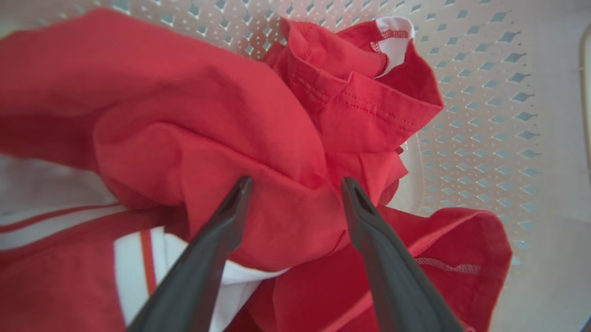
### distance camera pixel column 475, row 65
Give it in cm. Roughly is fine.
15 cm

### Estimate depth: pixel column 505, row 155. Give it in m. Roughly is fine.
0.15 m

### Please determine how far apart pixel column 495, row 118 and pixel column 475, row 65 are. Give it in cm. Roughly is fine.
4 cm

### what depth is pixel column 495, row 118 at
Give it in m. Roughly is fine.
0.15 m

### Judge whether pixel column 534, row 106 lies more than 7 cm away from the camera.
yes

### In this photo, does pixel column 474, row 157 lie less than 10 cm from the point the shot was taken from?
no

